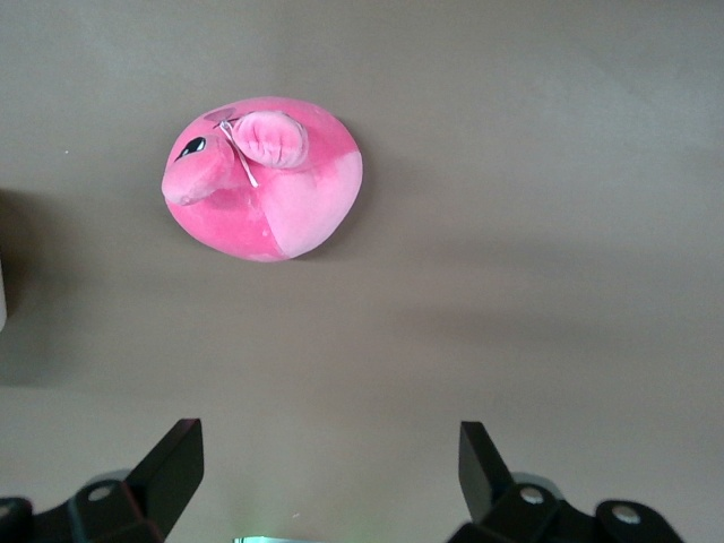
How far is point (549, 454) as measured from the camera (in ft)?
2.02

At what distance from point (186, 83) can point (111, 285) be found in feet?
0.84

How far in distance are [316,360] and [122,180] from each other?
1.022ft

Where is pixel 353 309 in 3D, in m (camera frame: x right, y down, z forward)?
(-0.014, 0.045, 0.544)

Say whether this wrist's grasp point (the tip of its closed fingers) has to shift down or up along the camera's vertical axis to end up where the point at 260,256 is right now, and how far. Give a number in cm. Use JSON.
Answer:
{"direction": "up", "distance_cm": 7.6}

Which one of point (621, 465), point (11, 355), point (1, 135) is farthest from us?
point (621, 465)

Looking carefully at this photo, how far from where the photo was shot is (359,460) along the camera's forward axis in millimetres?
614

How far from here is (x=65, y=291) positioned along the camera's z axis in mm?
530

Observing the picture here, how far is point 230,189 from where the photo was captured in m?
0.35

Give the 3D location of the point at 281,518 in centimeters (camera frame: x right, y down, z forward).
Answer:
(-12.4, 36.3, 64.3)

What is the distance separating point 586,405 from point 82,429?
68.8 cm

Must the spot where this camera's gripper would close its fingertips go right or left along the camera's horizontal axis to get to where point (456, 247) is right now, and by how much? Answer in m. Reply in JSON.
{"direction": "right", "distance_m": 0.120}

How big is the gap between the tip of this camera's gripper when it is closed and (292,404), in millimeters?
444

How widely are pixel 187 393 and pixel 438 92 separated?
19.08 inches

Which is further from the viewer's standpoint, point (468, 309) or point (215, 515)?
point (215, 515)

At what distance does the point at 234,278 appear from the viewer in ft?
1.74

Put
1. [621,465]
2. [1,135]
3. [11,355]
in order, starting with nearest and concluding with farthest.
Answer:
[1,135] → [11,355] → [621,465]

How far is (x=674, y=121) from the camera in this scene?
1.584 feet

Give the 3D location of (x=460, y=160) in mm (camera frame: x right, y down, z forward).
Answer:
(108, -127, 491)

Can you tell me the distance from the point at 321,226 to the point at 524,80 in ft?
0.89

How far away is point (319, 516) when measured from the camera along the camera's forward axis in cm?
64.3

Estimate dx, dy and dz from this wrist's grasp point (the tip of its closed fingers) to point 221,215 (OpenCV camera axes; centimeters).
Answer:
(-11.2, -10.9, 20.9)

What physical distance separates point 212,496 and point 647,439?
0.63 m

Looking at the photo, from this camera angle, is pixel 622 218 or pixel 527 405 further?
pixel 527 405

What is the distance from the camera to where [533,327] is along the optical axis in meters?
0.56

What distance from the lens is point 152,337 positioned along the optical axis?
1.808ft
